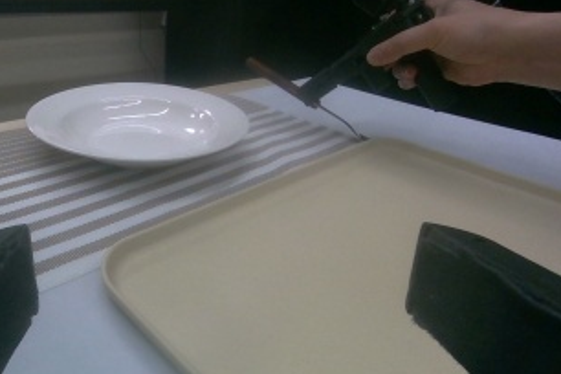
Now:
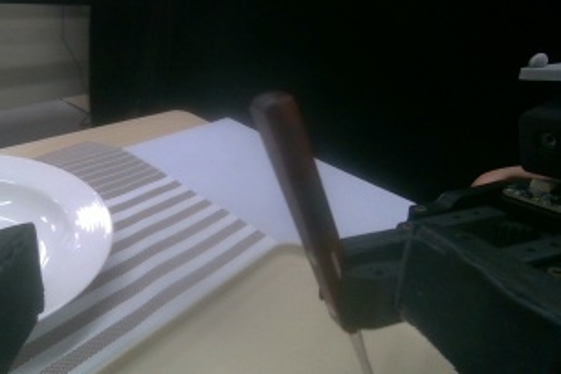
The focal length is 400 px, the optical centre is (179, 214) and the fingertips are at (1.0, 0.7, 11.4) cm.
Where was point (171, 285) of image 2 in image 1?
[290, 161]
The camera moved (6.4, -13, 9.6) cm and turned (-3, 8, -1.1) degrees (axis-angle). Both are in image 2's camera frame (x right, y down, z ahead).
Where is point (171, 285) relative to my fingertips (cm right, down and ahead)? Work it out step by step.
Same point in image 1: (290, 161)
Lens distortion: small
Without the rotation = (290, 161) rotated by (3, -8, 1.1) degrees = (234, 143)
Parallax in y = 143 − 285 = -142 px
Pixels from centre = 143 − 214 = -71 px
Depth = (focal length × move down − pixels from centre × move ahead) / parallax = (400 × (-13) − (-71) × 9.6) / (-142) = (-5200 − (-681.6)) / (-142) = -4518.4 / (-142) = 31.8 cm
Right of the camera = (x − centre x) × depth / focal length = (171 − 179) × 31.8 / 400 = -0.6 cm
Down from the camera = (y − centre y) × depth / focal length = (285 − 214) × 31.8 / 400 = 5.6 cm
From the fingertips = (right, down, depth) − fingertips = (-0.6, 5.6, 31.8) − (1.0, 0.7, 11.4) = (-1.6, 4.9, 20.4) cm
Between the fingers? no
